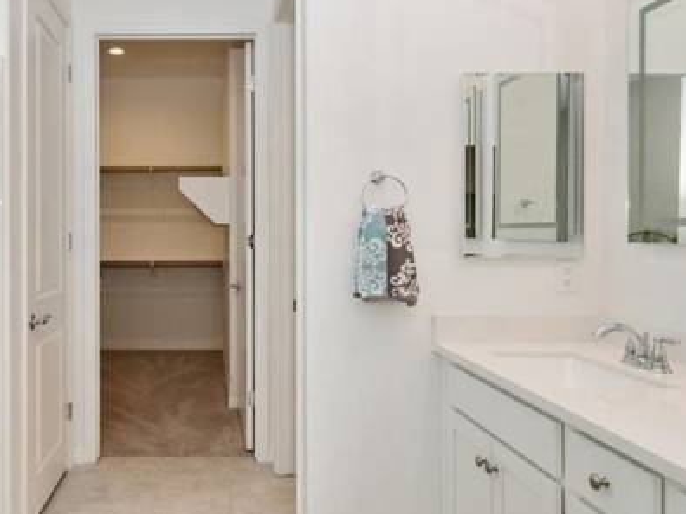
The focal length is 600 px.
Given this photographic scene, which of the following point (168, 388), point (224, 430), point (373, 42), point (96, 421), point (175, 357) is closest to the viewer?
point (373, 42)

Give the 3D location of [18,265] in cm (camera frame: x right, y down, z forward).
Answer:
(-126, 4, 212)

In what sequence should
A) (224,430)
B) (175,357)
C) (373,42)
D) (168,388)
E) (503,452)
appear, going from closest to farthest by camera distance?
(503,452) < (373,42) < (224,430) < (168,388) < (175,357)

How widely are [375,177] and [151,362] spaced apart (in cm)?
392

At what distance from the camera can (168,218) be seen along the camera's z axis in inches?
223

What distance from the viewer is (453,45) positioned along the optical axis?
2206 mm

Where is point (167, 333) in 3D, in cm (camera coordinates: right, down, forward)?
(-180, 78, 588)

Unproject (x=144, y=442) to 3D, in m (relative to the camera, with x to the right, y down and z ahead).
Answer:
(-1.19, 1.11, 3.43)

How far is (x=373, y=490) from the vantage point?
2.17m

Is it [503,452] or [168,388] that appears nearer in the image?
[503,452]

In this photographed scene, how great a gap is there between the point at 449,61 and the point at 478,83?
127 millimetres

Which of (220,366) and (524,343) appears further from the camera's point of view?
(220,366)

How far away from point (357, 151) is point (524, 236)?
65 cm

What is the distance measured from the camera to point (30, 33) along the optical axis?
224 cm

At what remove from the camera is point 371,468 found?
217cm

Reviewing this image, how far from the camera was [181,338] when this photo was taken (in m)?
5.90

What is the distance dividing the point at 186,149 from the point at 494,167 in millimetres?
3903

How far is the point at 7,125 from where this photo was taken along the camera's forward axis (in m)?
2.03

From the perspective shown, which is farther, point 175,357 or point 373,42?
point 175,357

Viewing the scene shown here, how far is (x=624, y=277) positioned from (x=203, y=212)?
3821 millimetres

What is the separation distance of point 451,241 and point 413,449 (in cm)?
73

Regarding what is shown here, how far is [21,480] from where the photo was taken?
2.12 meters

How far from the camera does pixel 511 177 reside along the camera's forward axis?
7.41ft
